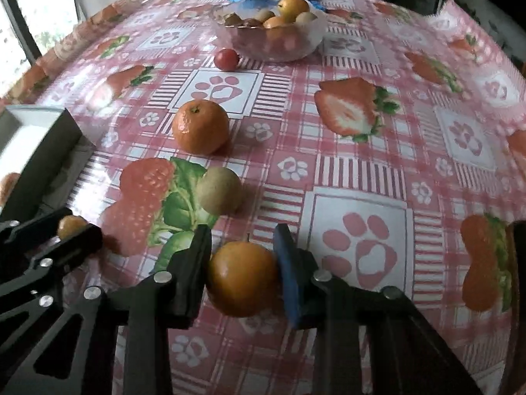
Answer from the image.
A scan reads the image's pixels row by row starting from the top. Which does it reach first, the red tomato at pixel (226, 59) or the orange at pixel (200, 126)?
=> the red tomato
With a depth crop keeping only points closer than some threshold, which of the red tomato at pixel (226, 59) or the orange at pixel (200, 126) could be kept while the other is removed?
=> the orange
